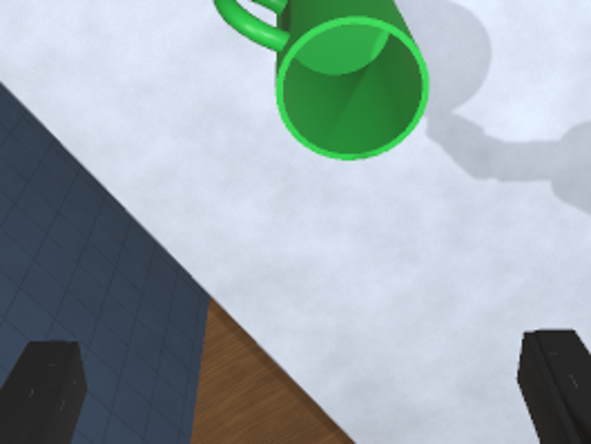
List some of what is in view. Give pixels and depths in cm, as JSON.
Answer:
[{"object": "mug", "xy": [340, 68], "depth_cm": 42.4}]

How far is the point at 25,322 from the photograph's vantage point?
87.7cm

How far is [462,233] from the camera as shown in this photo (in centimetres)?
48.7

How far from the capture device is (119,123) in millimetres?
443

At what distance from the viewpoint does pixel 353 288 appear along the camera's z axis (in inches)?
20.01

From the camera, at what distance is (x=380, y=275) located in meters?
0.503

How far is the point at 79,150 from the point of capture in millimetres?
452

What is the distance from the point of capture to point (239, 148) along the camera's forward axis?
0.453 metres
